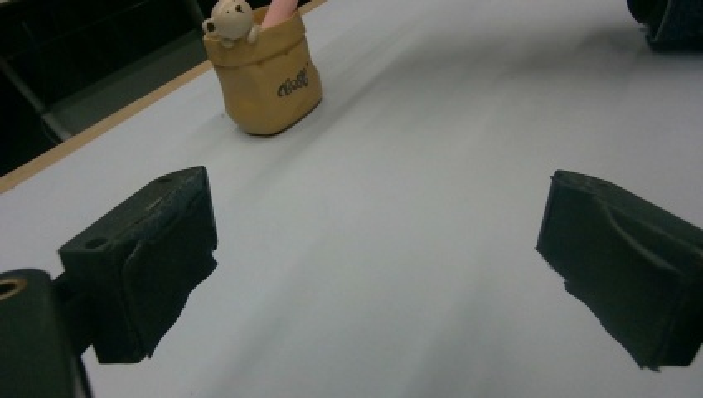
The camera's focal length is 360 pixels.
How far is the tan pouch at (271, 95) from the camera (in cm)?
26.5
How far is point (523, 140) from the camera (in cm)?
23.0
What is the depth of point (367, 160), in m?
0.248
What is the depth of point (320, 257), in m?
0.193
